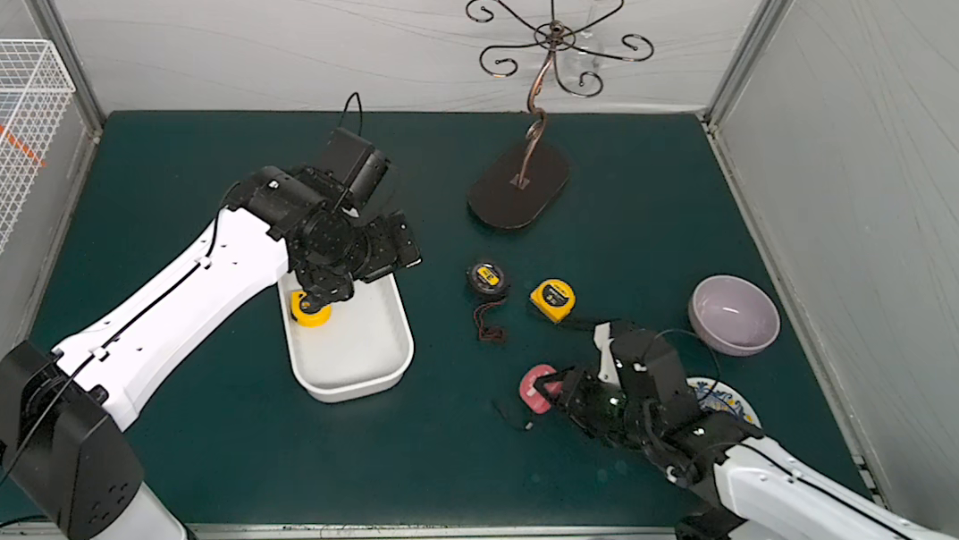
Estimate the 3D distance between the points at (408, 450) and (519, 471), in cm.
14.3
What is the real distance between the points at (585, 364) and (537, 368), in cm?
11.6
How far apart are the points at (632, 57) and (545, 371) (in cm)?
43.0
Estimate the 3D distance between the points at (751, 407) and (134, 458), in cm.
75.4
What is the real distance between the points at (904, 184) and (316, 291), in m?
0.76
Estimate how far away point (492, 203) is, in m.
1.09
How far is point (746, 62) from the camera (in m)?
1.15
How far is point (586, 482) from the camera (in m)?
0.82
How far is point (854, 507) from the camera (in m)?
0.52
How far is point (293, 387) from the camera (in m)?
0.84
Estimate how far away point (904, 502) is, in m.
0.86
